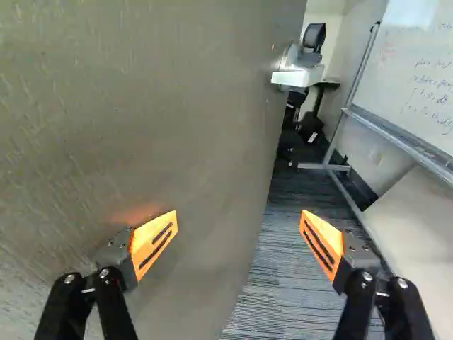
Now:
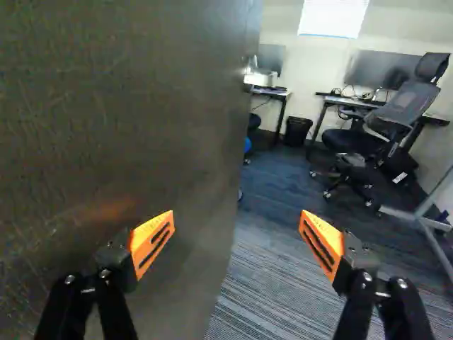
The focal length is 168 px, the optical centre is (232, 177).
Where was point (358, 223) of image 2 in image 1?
[283, 181]
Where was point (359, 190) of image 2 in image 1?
[283, 154]
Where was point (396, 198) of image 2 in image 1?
[309, 154]
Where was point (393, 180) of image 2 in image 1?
[308, 140]
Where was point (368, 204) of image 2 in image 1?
[290, 164]
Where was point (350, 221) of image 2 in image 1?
[277, 181]
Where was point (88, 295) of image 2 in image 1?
on the gripper
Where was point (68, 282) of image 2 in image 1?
on the gripper
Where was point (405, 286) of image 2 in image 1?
on the gripper
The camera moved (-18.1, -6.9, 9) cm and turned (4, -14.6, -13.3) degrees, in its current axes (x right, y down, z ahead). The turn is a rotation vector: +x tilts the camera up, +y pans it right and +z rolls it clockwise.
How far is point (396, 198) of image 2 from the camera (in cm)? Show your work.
Same point in image 1: (309, 154)
Lens distortion: small
With the camera's turn undone = (309, 154) rotated by (-4, 14.6, 13.3) degrees = (371, 190)
Parallax in x = 371 - 396 = -25 px
Pixels from centre = 371 - 232 = 139 px
Depth = (focal length * move right - pixels from centre * move ahead) / parallax = (168 * (-18.1) - 139 * 9) / (-25) = (-3040.8 - 1251) / (-25) = -4291.8 / (-25) = 171.7 cm
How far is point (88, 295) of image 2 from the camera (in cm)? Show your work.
Same point in image 1: it moves with the camera, so can't triangulate
Depth by eye ≈ 10.0 cm
